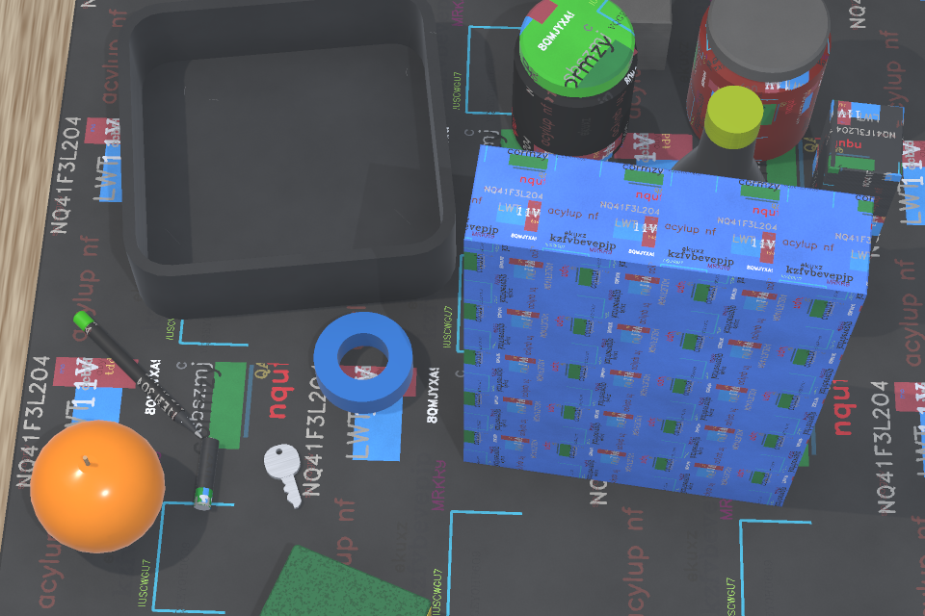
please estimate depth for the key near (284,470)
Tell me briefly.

Seen from the camera, the key near (284,470) lies at a depth of 1.26 metres.

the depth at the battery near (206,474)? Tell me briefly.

From where the picture was taken, the battery near (206,474) is about 1.26 metres away.

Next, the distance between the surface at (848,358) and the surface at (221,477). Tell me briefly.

The surface at (848,358) and the surface at (221,477) sit about 0.40 metres from each other.

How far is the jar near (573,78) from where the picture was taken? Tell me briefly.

From where the picture was taken, the jar near (573,78) is about 1.27 metres away.

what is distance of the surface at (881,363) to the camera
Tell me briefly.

The camera is separated from the surface at (881,363) by 1.30 metres.

